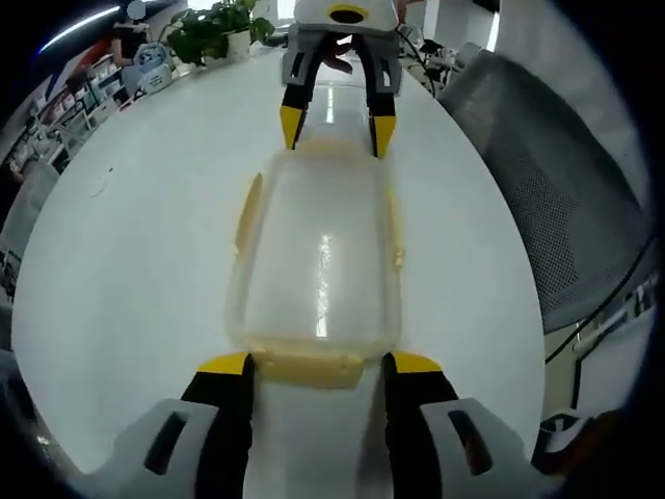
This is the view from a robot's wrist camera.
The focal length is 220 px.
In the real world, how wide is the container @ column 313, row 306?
119 mm
